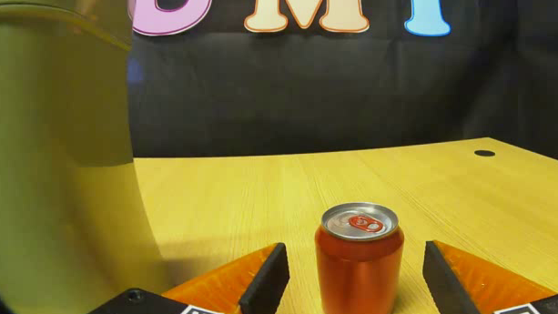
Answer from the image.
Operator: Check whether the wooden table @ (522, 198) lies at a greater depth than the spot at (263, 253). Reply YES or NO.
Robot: YES
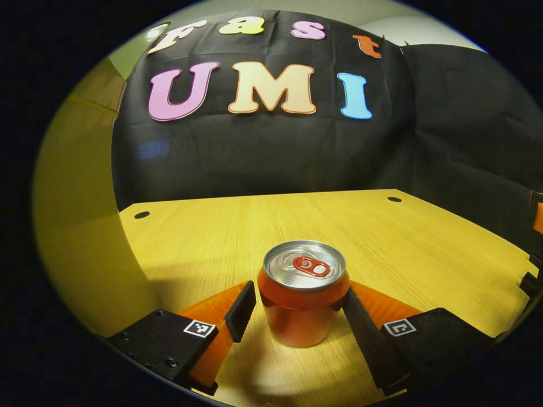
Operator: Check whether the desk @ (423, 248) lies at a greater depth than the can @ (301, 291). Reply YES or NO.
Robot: YES
